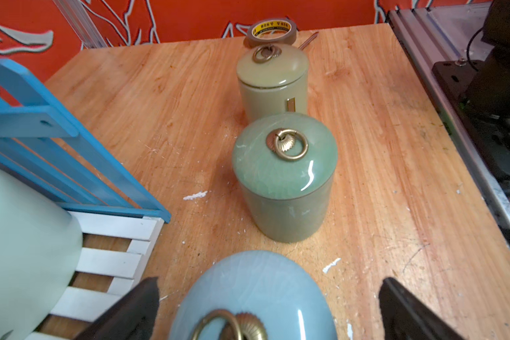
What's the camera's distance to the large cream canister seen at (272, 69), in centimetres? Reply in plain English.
The large cream canister seen at (272, 69) lies at roughly 22.5 centimetres from the camera.
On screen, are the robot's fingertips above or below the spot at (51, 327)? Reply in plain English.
The robot's fingertips appear above the spot at (51, 327) in the photo.
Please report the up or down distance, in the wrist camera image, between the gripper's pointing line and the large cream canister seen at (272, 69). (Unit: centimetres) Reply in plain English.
In end-effector coordinates, the vertical delta from the gripper's pointing axis to the large cream canister seen at (272, 69) is 6.4 centimetres up.
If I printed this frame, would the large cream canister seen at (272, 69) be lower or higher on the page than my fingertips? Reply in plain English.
In the frame, the large cream canister seen at (272, 69) appears higher than the fingertips.
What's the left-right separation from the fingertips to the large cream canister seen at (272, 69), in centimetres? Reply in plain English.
The sideways correction needed to align the end effector with the large cream canister seen at (272, 69) is 0.6 centimetres right.
